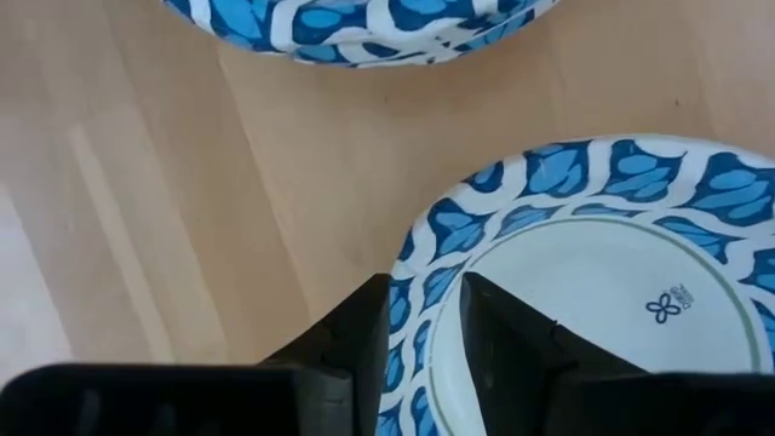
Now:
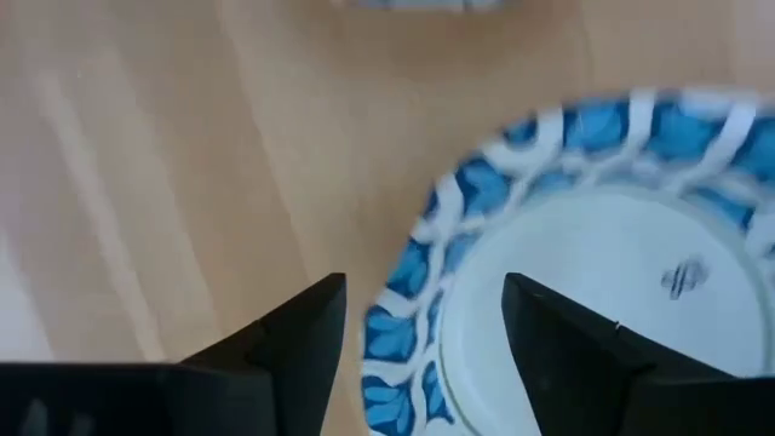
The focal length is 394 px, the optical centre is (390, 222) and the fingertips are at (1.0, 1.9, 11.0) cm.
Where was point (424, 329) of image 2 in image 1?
[411, 357]
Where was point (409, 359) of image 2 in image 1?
[396, 387]
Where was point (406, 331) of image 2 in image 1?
[391, 361]
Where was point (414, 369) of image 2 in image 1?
[402, 396]
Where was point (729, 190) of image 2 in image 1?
[703, 219]
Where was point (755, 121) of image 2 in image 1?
[711, 157]
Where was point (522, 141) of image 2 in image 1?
[489, 182]
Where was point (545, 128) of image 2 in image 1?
[509, 171]
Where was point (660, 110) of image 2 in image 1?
[617, 153]
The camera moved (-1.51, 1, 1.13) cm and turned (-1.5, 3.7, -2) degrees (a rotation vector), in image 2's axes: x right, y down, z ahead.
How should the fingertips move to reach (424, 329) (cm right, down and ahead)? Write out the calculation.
In image 1: (411, 357)
Lens distortion: small
With the camera's turn undone = (411, 357) rotated by (1.5, -3.7, 2) degrees = (381, 346)
Disparity in x = 381 - 424 = -43 px
Pixels from centre = 381 - 390 = -9 px
Depth = (focal length * move right - pixels from centre * move ahead) / disparity = (394 * (-1.51) - (-9) * 1.13) / (-43) = (-594.94 - (-10.17)) / (-43) = -584.77 / (-43) = 13.6 cm
Right of the camera = (x - centre x) * depth / focal length = (424 - 390) * 13.6 / 394 = 1.2 cm
Down from the camera = (y - centre y) * depth / focal length = (329 - 222) * 13.6 / 394 = 3.7 cm
Offset = (right, down, depth) - fingertips = (1.2, 3.7, 13.6) - (1.0, 1.9, 11.0) = (0.2, 1.8, 2.6) cm
Would closing now pinch that exact spot? no
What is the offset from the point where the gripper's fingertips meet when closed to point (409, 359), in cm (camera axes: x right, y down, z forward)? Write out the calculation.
In image 1: (396, 387)
Lens distortion: small
With the camera's turn undone = (396, 387) rotated by (1.5, -3.7, 2) degrees = (365, 375)
Disparity in x = 365 - 409 = -44 px
Pixels from centre = 365 - 390 = -25 px
Depth = (focal length * move right - pixels from centre * move ahead) / disparity = (394 * (-1.51) - (-25) * 1.13) / (-44) = (-594.94 - (-28.25)) / (-44) = -566.69 / (-44) = 12.9 cm
Right of the camera = (x - centre x) * depth / focal length = (409 - 390) * 12.9 / 394 = 0.6 cm
Down from the camera = (y - centre y) * depth / focal length = (359 - 222) * 12.9 / 394 = 4.5 cm
Offset = (right, down, depth) - fingertips = (0.6, 4.5, 12.9) - (1.0, 1.9, 11.0) = (-0.4, 2.6, 1.9) cm
Would closing now pinch that exact spot? no
